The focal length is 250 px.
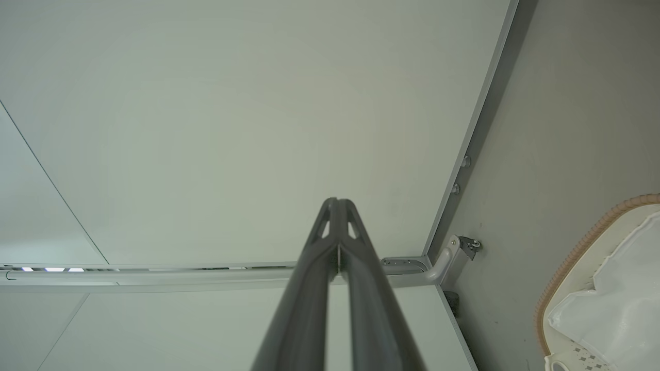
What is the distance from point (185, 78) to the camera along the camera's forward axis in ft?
1.698

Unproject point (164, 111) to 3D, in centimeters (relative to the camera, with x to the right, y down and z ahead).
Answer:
(-36.5, -16.3, 54.8)

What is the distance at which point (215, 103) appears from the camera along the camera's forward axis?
55.3cm

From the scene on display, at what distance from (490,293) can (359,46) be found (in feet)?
2.258

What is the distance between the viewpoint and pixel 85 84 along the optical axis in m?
0.499

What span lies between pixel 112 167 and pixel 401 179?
747 millimetres

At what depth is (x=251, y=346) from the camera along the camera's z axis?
62.2 centimetres

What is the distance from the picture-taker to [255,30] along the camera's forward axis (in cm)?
48.9

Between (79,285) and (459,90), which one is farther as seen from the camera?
(79,285)

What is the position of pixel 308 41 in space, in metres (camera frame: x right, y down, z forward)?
(-0.043, -0.291, 0.507)

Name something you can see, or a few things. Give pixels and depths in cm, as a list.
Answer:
- basket (566, 267): 31.8 cm

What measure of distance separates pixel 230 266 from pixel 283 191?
35.5cm

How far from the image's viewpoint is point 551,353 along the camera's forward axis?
0.356 meters

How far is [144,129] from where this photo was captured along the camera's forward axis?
0.563m

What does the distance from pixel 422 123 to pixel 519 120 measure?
20.6 cm

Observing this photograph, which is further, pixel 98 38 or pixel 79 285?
pixel 79 285

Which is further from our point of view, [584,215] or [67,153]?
[67,153]

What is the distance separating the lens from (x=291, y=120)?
595 mm
